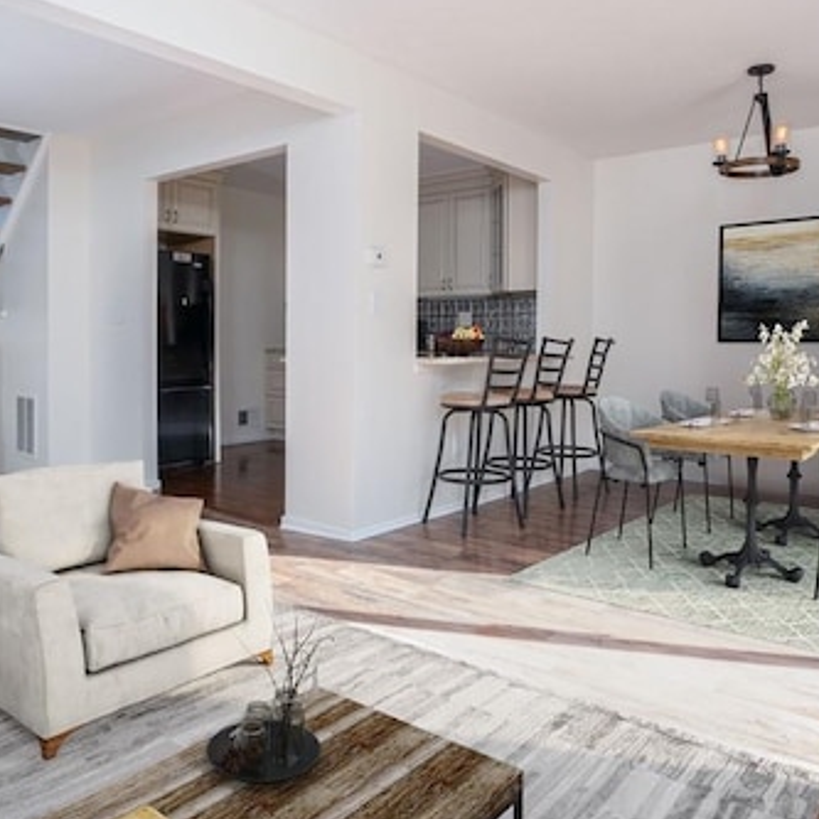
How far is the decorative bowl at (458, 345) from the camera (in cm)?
535.2
